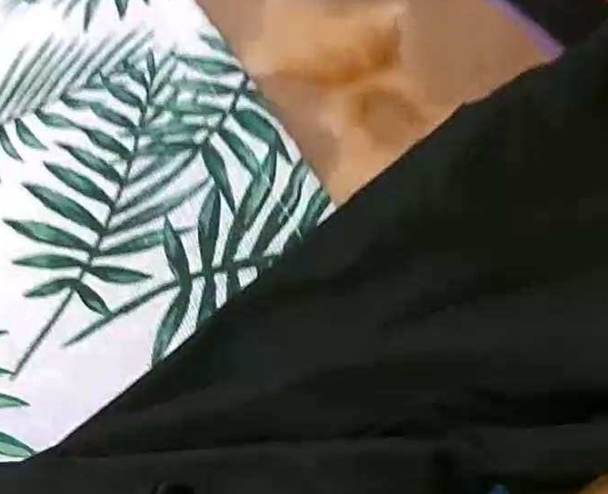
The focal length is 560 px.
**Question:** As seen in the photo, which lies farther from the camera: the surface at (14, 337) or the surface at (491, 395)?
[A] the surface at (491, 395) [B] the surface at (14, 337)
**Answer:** B

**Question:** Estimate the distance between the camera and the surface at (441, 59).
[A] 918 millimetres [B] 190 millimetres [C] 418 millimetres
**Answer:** B

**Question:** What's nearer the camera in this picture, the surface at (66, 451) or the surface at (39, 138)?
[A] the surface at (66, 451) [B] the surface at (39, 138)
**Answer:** A

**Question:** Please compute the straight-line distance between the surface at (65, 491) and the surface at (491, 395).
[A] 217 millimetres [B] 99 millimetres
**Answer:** B

